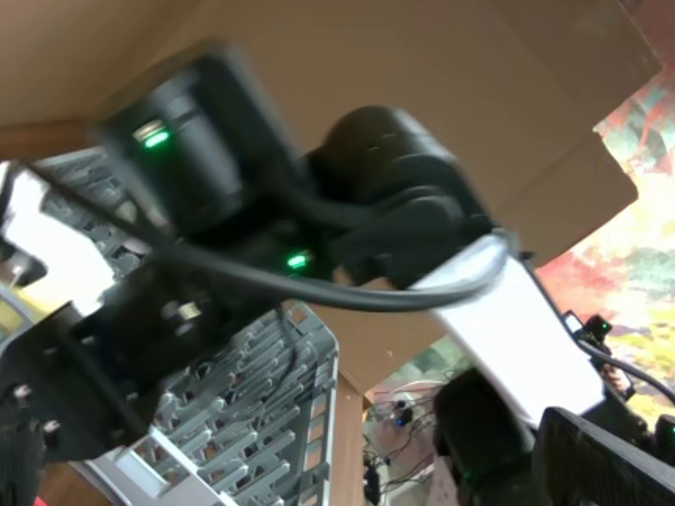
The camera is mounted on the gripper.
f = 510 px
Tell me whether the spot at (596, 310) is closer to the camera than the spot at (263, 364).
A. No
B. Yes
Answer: A
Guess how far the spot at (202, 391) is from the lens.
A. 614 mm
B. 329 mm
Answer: A
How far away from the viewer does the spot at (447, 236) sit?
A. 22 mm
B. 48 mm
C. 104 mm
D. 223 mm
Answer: D
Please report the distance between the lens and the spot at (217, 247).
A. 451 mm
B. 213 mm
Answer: B
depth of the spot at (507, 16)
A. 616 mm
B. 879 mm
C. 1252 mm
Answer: B
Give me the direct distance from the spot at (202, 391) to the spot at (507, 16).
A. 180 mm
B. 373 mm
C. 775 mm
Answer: C
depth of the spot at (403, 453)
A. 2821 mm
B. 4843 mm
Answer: A
